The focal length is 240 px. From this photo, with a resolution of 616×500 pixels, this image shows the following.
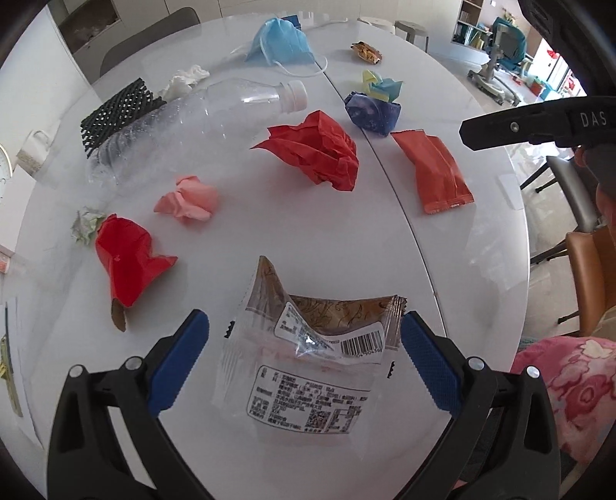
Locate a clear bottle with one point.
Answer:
[193,119]

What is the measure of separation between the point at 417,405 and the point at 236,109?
26.7cm

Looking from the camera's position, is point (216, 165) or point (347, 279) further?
point (216, 165)

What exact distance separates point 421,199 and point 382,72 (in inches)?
9.01

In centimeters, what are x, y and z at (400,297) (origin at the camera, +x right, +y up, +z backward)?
(6.7, -3.2, -15.1)

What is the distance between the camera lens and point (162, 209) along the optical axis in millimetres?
181

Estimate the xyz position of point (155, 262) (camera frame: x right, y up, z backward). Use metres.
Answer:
(-0.111, -0.009, -0.153)

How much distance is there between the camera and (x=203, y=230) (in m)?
0.180

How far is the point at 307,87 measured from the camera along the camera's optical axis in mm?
242

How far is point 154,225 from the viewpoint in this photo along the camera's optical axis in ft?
0.607

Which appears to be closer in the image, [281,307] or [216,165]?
[281,307]

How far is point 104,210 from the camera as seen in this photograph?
198mm

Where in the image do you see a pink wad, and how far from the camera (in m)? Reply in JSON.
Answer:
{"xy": [189, 198], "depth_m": 0.169}

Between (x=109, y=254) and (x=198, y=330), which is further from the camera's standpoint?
(x=109, y=254)

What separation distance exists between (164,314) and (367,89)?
0.305 metres

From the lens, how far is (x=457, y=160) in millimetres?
196

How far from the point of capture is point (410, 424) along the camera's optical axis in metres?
0.121

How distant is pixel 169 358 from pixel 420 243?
0.578ft

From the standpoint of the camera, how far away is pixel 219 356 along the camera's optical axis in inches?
5.73
